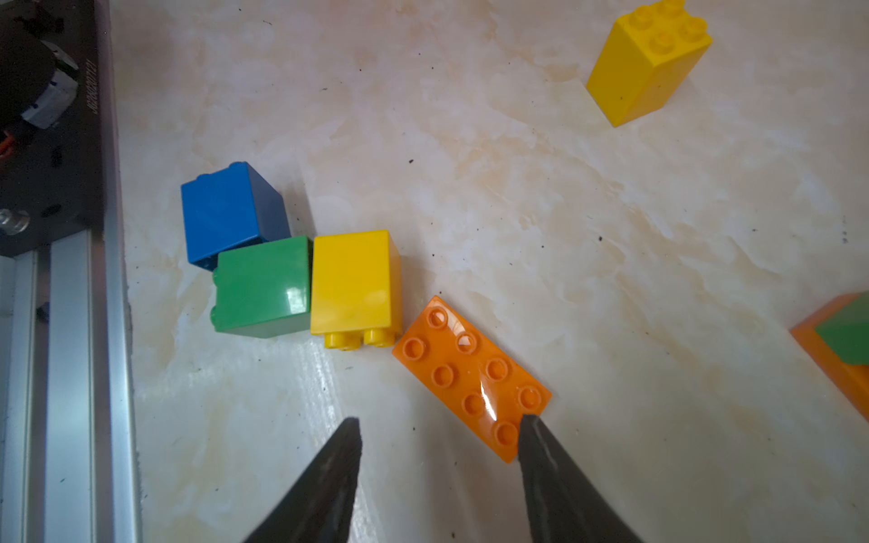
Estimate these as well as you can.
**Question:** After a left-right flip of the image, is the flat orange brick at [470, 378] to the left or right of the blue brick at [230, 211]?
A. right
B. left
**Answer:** B

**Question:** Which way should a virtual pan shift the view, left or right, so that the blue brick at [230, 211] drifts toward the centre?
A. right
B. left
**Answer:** B

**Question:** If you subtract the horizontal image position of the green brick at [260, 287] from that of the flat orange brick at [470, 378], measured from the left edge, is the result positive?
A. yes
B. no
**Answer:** A

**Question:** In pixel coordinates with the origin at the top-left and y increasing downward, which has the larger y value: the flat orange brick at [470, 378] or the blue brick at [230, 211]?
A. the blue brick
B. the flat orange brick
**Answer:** B

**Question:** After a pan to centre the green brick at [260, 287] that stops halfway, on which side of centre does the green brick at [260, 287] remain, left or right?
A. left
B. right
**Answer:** A

